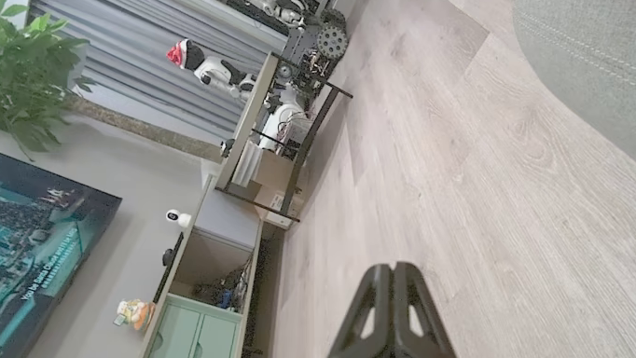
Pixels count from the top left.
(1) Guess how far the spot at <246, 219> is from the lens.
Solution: Approximately 260.2 cm.
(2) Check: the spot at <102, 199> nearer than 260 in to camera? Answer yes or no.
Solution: yes
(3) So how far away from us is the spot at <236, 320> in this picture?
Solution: That's 205.7 cm.
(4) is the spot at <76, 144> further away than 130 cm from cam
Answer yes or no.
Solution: yes
